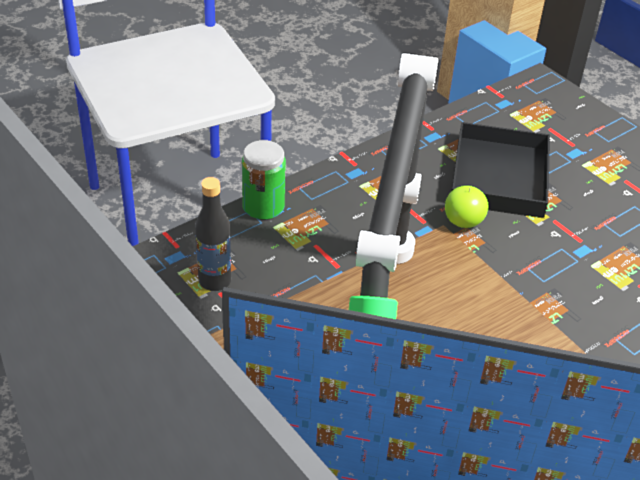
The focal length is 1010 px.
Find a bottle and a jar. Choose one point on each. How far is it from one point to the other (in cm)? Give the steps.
Bottle: pixel (213, 239), depth ≈ 174.4 cm
Jar: pixel (263, 179), depth ≈ 190.0 cm
Gap in the image plane ≈ 13.7 cm
Depth gap = 190.0 - 174.4 = 15.6 cm
Straight-line distance = √(gap in the image plane² + depth gap²) = √(13.7² + 15.6²) = 20.8 cm
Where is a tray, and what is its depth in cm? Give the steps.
Pixel: (505, 167)
Edges: (455, 163), (548, 176)
Span in pixels = √((548 - 455)² + (176 - 163)²) = 94 px
Actual span ≈ 19.3 cm
Distance = focal length · actual span / span in pixels = 1010 · 19.3 / 94 = 207.4 cm
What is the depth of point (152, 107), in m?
2.504
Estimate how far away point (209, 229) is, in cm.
173.3
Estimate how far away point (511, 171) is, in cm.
211.2
